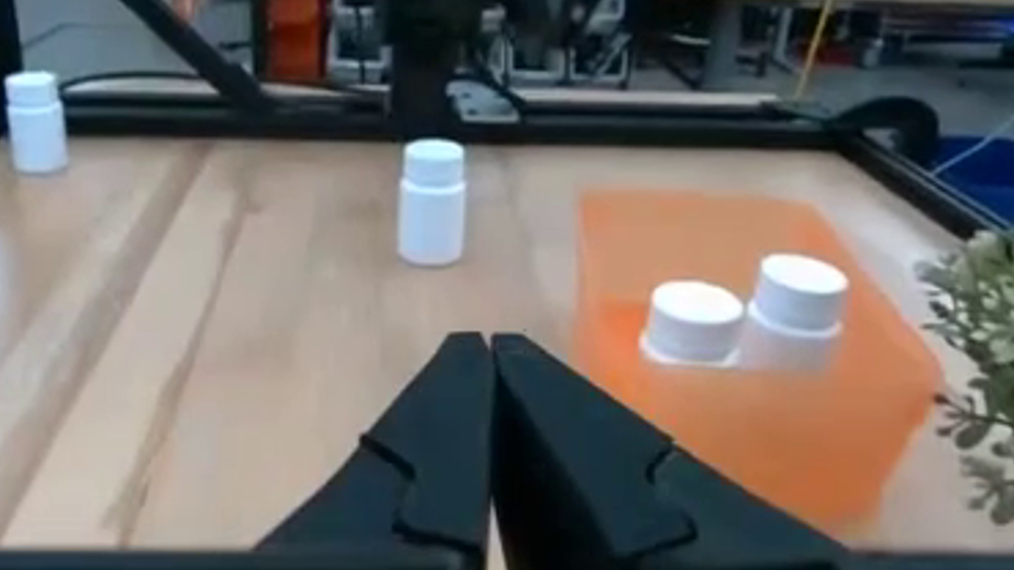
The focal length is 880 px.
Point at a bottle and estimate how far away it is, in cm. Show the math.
Position in the image: (431, 193)
Edge pixels: (431, 141), (431, 264)
Span in pixels = 264 - 141 = 123 px
Actual span ~ 7.4 cm
Depth = focal length * actual span / span in pixels = 880 * 7.4 / 123 = 52.9 cm
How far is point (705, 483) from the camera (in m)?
0.066
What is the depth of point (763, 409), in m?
0.324
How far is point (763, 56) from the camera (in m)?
2.958
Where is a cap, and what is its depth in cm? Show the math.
Position in the image: (694, 311)
Edge pixels: (648, 323), (741, 323)
Span in pixels = 741 - 648 = 93 px
Actual span ~ 3.5 cm
Depth = focal length * actual span / span in pixels = 880 * 3.5 / 93 = 33.1 cm
